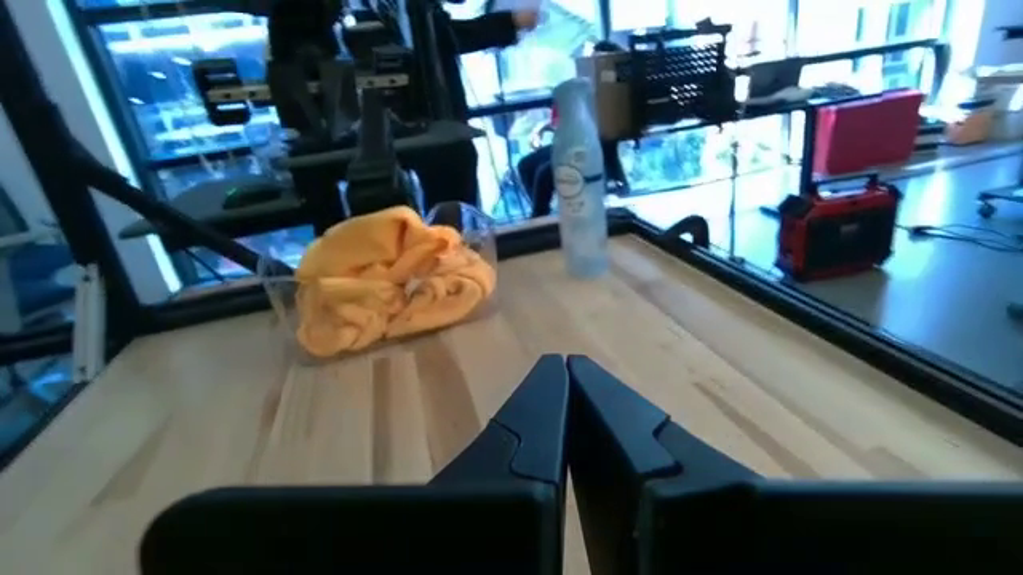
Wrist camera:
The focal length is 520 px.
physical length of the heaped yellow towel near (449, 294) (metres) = 0.11
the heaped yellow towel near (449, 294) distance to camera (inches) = 22
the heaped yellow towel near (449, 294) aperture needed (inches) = 2
